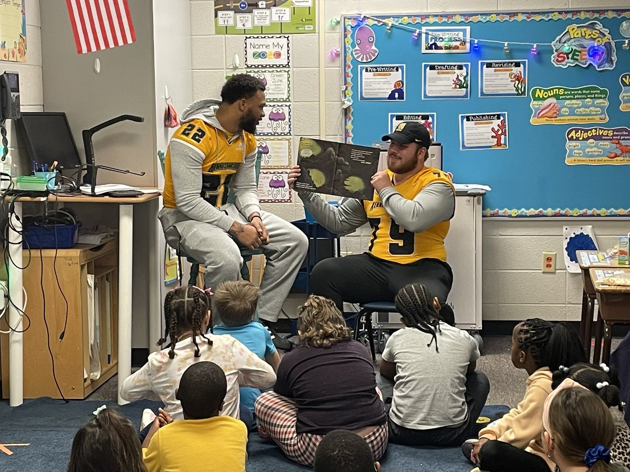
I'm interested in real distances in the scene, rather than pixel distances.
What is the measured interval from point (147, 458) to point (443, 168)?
313cm

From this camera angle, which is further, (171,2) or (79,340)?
(171,2)

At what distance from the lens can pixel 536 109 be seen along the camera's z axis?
4852mm

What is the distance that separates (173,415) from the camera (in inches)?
110

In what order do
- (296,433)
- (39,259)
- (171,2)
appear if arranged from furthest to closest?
(171,2)
(39,259)
(296,433)

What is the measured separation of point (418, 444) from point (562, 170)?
237 centimetres

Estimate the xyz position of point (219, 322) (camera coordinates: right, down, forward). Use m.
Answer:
(-0.46, 0.42, 3.96)

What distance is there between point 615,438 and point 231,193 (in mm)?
2505

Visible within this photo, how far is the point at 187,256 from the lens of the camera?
156 inches

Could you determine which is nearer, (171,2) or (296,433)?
(296,433)

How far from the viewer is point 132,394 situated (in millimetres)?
2799

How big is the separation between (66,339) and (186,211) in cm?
81

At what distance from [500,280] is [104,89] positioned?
8.39ft

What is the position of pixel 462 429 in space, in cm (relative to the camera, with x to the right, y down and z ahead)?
(55, 73, 307)

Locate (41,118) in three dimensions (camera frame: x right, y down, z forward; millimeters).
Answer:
(-1337, -573, 4008)

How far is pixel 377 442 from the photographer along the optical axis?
114 inches

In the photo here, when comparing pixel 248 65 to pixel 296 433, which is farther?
pixel 248 65

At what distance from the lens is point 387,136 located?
13.3 ft

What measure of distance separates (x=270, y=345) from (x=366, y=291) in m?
0.85

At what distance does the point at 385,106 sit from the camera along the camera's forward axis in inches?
194

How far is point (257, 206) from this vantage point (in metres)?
4.21

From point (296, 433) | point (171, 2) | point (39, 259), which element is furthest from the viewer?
point (171, 2)

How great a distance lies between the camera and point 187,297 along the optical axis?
2861mm
